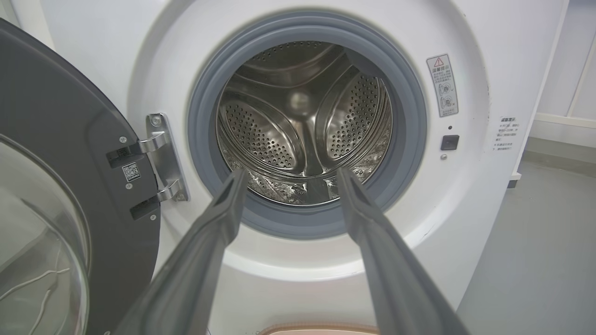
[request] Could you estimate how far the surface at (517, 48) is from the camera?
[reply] Its depth is about 25.7 centimeters.
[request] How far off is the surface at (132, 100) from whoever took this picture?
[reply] 29.6 centimeters from the camera.
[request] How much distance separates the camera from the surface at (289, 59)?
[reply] 62.7 centimeters from the camera.
